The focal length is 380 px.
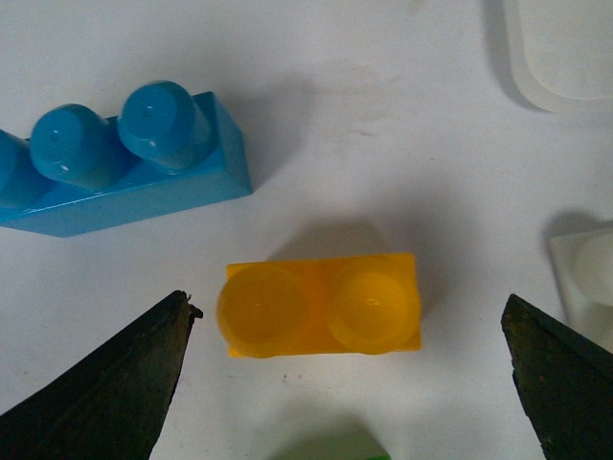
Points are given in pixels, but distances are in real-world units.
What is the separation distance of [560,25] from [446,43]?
4.6 centimetres

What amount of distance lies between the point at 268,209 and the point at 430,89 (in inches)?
3.70

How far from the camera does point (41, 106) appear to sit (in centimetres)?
19.8

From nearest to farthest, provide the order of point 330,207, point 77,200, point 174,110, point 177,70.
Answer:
point 174,110 < point 77,200 < point 330,207 < point 177,70

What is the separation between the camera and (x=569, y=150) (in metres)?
0.165

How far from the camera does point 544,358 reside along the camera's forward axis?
0.085 m

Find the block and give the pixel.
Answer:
[322, 305]

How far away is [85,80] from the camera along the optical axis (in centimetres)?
19.7

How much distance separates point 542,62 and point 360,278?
13.0 cm

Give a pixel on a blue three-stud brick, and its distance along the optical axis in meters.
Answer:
[115,163], 0.134 meters

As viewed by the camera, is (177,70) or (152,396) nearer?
(152,396)

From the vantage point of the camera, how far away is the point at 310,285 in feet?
0.409

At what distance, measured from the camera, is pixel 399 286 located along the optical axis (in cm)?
10.6

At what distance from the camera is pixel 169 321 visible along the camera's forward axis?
0.085 meters

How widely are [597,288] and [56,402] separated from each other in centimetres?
16.6

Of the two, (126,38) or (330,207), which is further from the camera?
(126,38)

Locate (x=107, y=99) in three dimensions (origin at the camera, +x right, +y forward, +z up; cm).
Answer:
(-10.1, 19.3, 6.9)

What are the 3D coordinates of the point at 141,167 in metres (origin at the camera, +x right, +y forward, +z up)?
(-0.060, 0.139, 0.025)

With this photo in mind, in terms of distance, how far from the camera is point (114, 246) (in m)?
0.180
